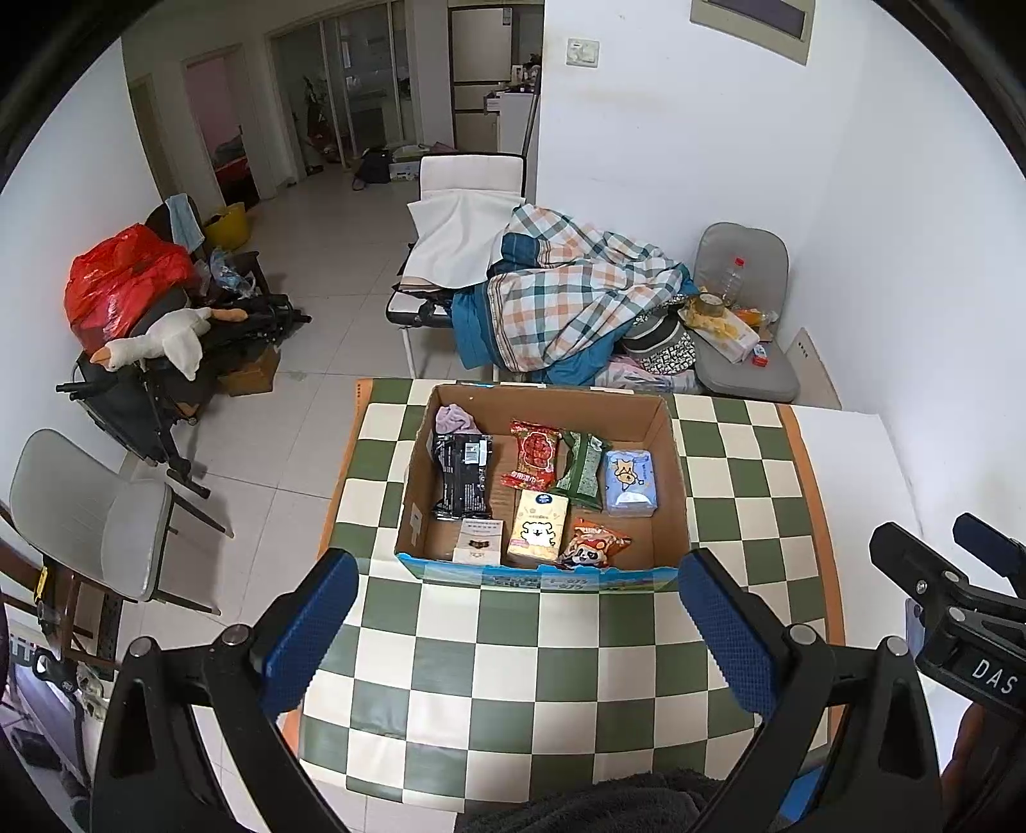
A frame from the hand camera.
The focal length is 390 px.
Tell me the distance between the camera and the lilac cloth. Tell me briefly.
Roughly 20.8in from the viewpoint.
Is the yellow bear pack at (539, 530) small enough across to fit a 4.1in opening?
Yep.
Estimate the distance that separates the open cardboard box at (671, 462) and the black packet at (463, 475). Tell me briefly.
Straight line: 10.9in.
the green-and-white checkered table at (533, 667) vs the blue tissue pack at (630, 482), which is further away
Tell me briefly.
Looks like the blue tissue pack.
Could you estimate how far the panda snack bag at (594, 545) is from the camera? Tell me briefly.
Looks like 18.0in.
Between the plaid blanket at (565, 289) and the green pack at (582, 471), which is at greater depth? Answer in a sentence.
I think the plaid blanket.
